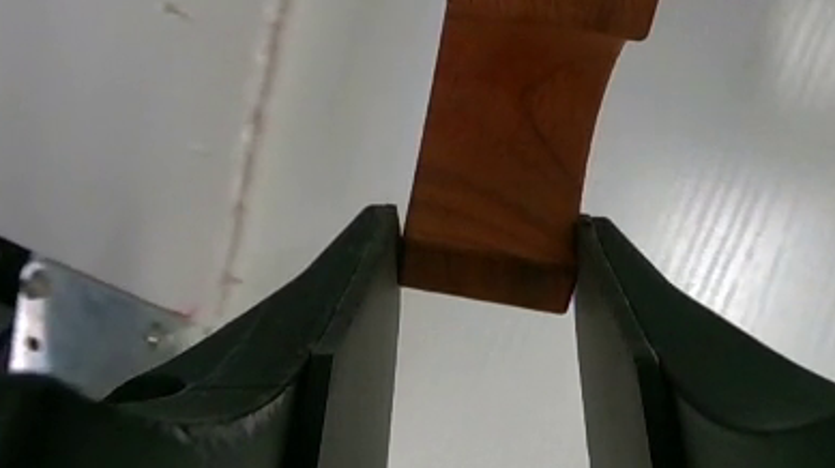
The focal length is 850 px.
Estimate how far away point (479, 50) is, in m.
0.14
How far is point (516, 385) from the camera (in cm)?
31.6
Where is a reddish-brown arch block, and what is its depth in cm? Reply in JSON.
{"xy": [548, 3], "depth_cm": 13.1}
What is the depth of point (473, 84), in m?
0.14
